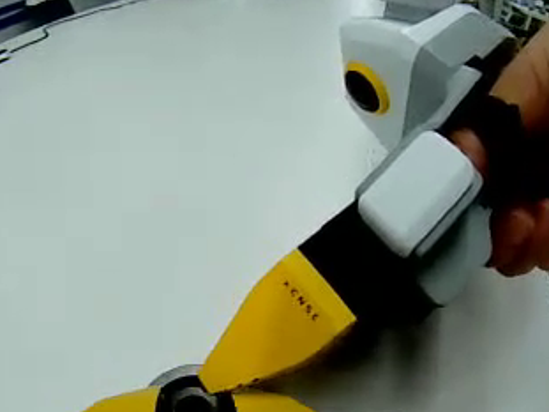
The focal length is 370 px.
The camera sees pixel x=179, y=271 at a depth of 0.192 m.
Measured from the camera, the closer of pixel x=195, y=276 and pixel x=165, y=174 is pixel x=195, y=276.
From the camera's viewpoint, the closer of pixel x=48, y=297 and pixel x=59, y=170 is pixel x=48, y=297.
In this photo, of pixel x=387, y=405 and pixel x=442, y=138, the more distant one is pixel x=387, y=405.
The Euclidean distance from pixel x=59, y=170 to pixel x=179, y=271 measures 0.157 m.
